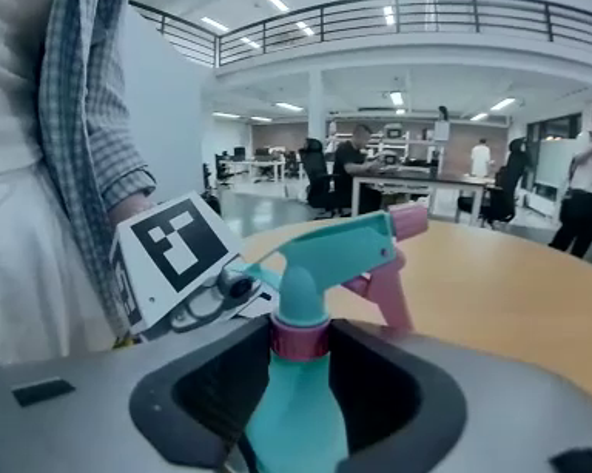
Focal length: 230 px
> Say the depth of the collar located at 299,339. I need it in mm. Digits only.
100
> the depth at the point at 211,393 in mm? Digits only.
70
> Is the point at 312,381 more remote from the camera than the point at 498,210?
No
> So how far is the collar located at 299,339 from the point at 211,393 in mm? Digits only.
43
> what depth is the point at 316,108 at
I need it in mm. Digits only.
3378
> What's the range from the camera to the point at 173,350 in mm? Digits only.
73
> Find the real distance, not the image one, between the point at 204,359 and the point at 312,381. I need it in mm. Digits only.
56
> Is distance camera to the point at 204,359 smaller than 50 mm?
No
